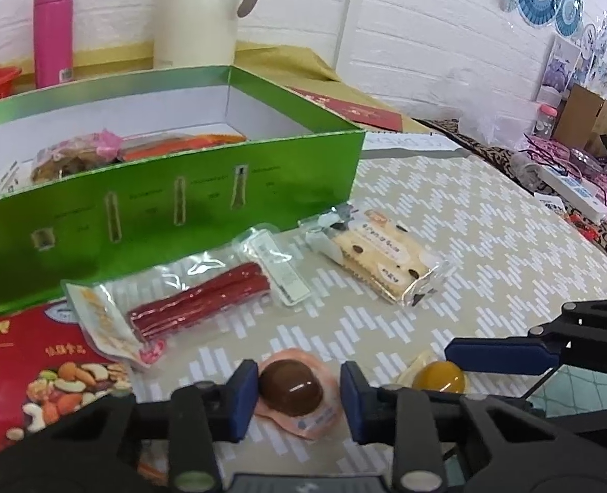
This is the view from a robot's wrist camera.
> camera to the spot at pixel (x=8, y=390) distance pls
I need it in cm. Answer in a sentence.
From the viewpoint of this photo, the spot at pixel (x=8, y=390) is 9.5 centimeters away.
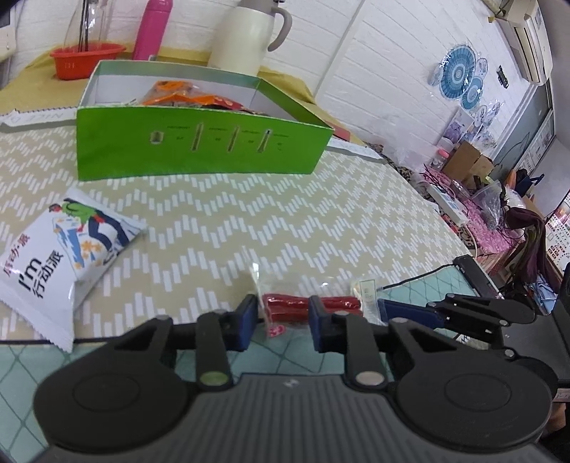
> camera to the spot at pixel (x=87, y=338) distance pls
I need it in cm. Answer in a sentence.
From the viewpoint of this photo, the spot at pixel (x=87, y=338) is 10.2 centimeters away.
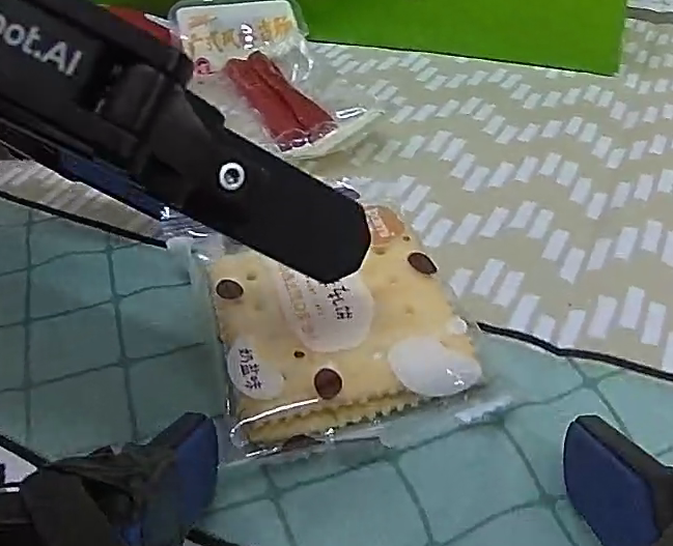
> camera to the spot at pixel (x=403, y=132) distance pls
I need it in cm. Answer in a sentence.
From the viewpoint of this photo, the spot at pixel (x=403, y=132) is 27.7 centimeters away.
